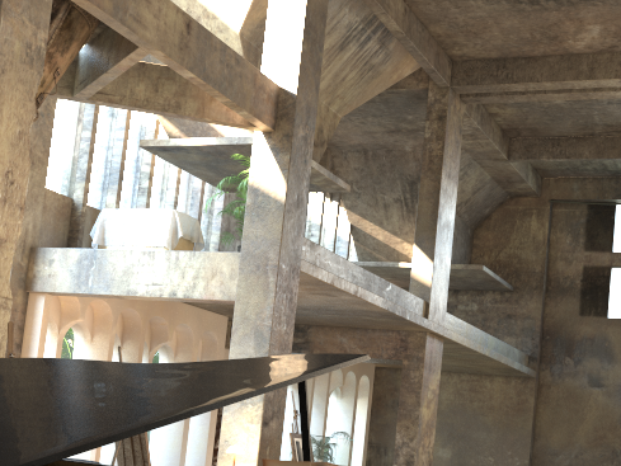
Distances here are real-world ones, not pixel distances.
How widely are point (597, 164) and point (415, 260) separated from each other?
9.09 m

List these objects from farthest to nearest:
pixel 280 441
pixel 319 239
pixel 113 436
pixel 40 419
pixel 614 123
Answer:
pixel 319 239 > pixel 614 123 > pixel 280 441 > pixel 40 419 > pixel 113 436

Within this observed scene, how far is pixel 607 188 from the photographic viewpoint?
30.4 m

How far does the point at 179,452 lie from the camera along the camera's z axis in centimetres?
2132

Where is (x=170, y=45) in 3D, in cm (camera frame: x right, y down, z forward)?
(-164, -219, 1320)

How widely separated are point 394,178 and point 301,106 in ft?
41.3

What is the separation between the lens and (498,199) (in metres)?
31.1

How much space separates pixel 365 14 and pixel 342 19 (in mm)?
576

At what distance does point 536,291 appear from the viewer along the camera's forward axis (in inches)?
1204

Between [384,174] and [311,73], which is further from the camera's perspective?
[384,174]

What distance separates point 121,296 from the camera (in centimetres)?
1678

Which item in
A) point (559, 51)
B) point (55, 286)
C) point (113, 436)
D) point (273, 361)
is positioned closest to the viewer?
point (113, 436)

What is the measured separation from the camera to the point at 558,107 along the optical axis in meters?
25.2

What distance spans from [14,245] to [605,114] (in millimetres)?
18672

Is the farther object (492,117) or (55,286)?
(492,117)

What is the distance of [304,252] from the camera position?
54.8ft

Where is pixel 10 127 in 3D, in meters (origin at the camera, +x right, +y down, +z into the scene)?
(-2.48, -0.87, 9.21)

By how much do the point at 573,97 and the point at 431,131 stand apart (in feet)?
9.42

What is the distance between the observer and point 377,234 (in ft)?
97.0

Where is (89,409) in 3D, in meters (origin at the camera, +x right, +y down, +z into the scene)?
(-0.43, 0.34, 2.12)

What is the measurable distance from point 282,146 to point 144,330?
19.4 ft

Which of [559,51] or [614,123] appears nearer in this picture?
[559,51]

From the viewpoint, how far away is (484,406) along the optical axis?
99.8ft
